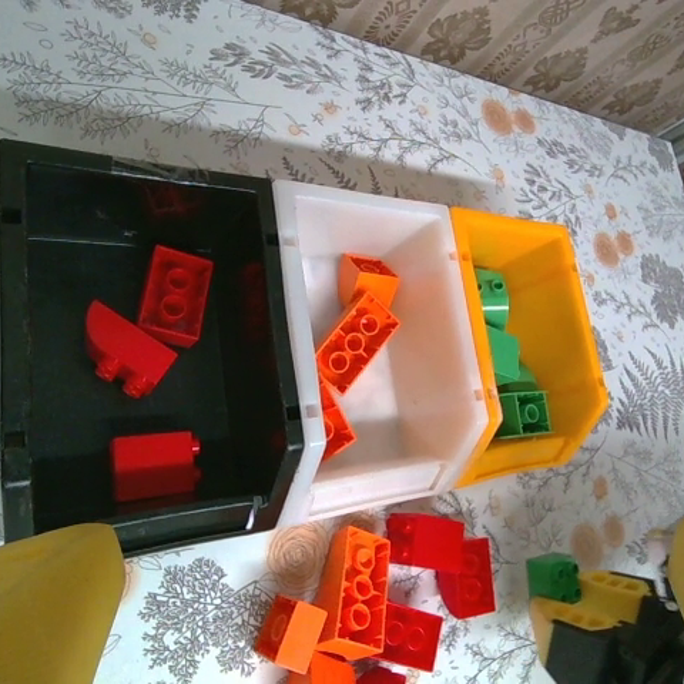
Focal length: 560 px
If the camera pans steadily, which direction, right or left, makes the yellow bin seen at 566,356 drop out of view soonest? left
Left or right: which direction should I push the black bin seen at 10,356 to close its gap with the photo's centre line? right
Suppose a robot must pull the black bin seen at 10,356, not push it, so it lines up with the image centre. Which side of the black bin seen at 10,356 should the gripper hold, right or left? right
